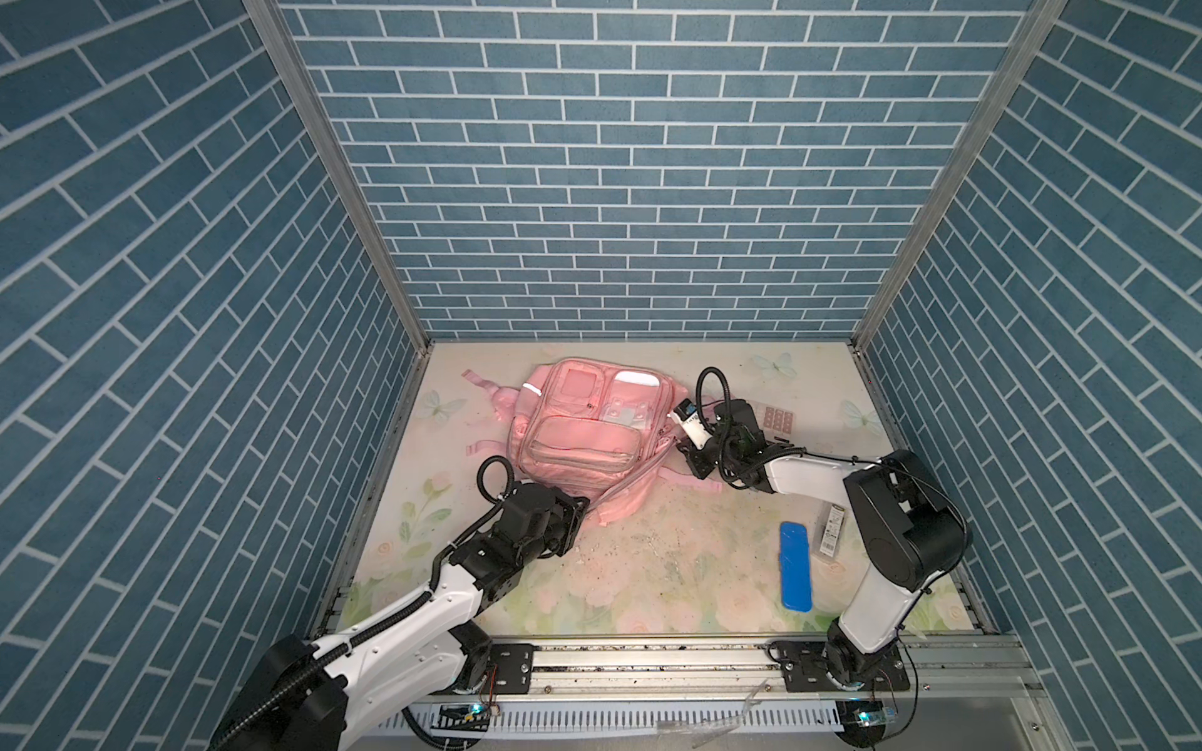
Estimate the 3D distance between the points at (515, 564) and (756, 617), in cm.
45.3
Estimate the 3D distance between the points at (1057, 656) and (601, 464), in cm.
78.0
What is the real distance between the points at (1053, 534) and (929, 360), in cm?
40.2
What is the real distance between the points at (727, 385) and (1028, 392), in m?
0.500
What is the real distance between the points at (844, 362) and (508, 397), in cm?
86.7
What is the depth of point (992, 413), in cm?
83.1
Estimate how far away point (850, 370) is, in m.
1.197
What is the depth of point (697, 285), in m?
1.134
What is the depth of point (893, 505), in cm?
50.2
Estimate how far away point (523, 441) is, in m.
0.970
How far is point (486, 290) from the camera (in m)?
1.140
